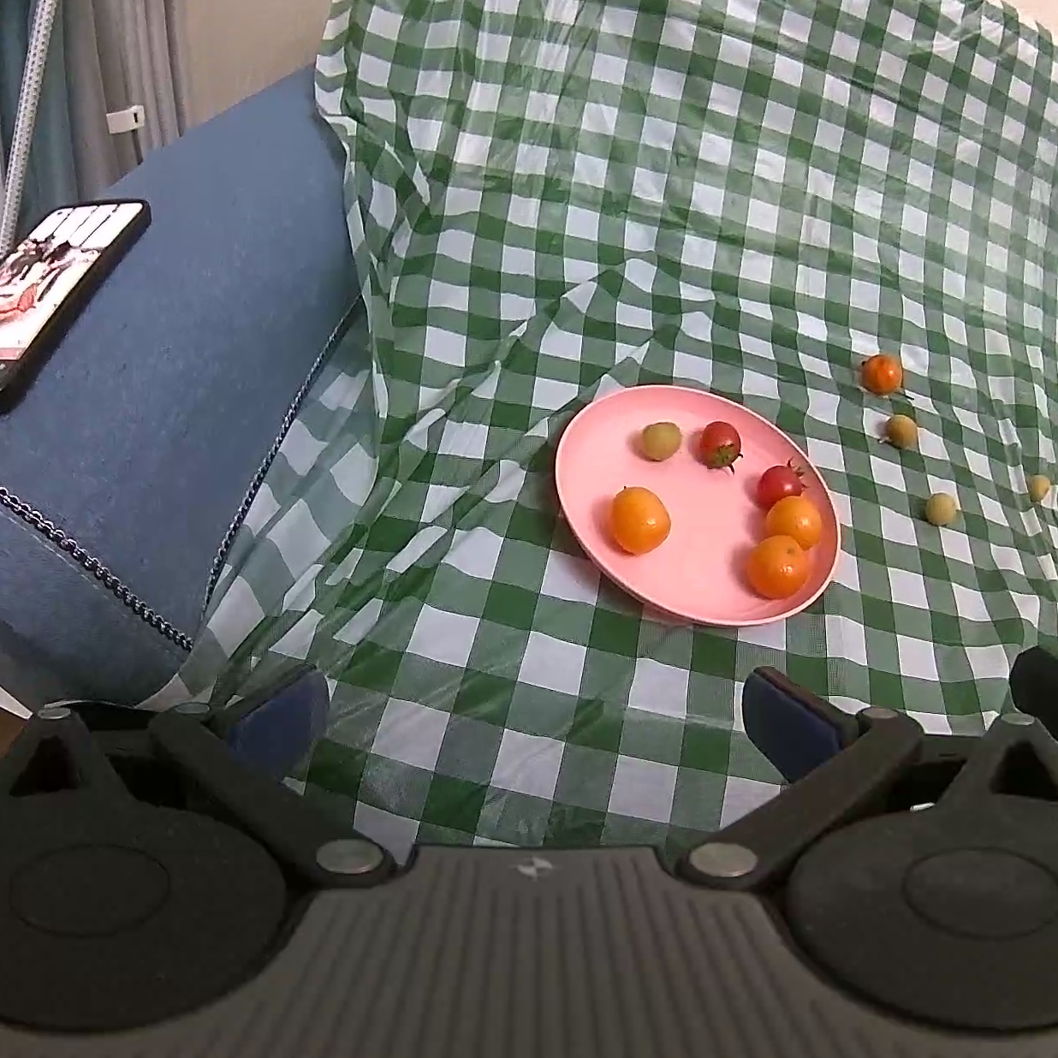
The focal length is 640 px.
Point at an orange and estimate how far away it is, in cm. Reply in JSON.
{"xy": [639, 522], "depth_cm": 36.8}
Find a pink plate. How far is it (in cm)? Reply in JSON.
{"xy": [692, 577], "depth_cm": 38.1}
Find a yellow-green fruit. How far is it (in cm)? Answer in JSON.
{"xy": [939, 511], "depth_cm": 43.6}
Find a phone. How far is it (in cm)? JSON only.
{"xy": [26, 302], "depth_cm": 20.6}
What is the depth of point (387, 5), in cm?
43.9
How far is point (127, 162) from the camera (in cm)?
57.8
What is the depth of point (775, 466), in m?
0.420
